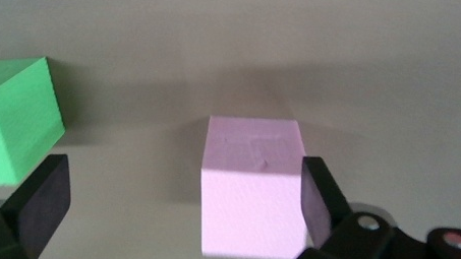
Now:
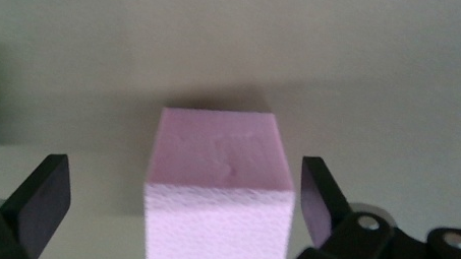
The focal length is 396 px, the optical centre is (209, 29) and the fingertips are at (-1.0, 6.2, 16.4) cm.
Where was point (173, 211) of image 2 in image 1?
[222, 192]
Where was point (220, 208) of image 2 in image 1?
[257, 190]
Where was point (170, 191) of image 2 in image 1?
[219, 176]
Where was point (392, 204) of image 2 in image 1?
[398, 198]
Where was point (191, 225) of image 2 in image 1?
[235, 204]
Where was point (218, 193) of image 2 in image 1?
[255, 178]
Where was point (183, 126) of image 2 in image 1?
[226, 128]
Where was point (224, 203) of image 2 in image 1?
[260, 186]
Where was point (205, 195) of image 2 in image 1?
[245, 180]
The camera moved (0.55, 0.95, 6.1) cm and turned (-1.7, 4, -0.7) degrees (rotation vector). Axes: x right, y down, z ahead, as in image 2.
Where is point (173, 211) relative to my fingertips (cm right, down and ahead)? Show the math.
Match in image 1: (222, 192)
Lens distortion: small
With the camera's turn undone = (222, 192) rotated by (1.7, -4, 0.7) degrees = (192, 178)
Shift in y = 178 − 211 = -33 px
Pixels from centre = 178 − 29 = 149 px
Depth = (focal length × move down − pixels from centre × move ahead) / shift = (396 × 0.95 − 149 × 6.1) / (-33) = (376.2 − 908.9) / (-33) = -532.7 / (-33) = 16.1 cm
Right of the camera = (x − centre x) × depth / focal length = (173 − 209) × 16.1 / 396 = -1.5 cm
Down from the camera = (y − centre y) × depth / focal length = (211 − 29) × 16.1 / 396 = 7.4 cm
From the fingertips = (right, down, depth) − fingertips = (-1.5, 7.4, 16.1) − (-1.0, 6.2, 16.4) = (-0.5, 1.2, -0.3) cm
Would closing now pinch that exact spot? maybe
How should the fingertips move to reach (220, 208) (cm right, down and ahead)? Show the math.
Match in image 1: (257, 190)
Lens distortion: small
With the camera's turn undone = (257, 190) rotated by (1.7, -4, 0.7) degrees = (227, 176)
Shift in y = 176 − 208 = -32 px
Pixels from centre = 176 − 29 = 147 px
Depth = (focal length × move down − pixels from centre × move ahead) / shift = (396 × 0.95 − 147 × 6.1) / (-32) = (376.2 − 896.7) / (-32) = -520.5 / (-32) = 16.3 cm
Right of the camera = (x − centre x) × depth / focal length = (220 − 209) × 16.3 / 396 = 0.5 cm
Down from the camera = (y − centre y) × depth / focal length = (208 − 29) × 16.3 / 396 = 7.4 cm
From the fingertips = (right, down, depth) − fingertips = (0.5, 7.4, 16.3) − (-1.0, 6.2, 16.4) = (1.5, 1.2, -0.1) cm
Would closing now pinch that exact spot? maybe
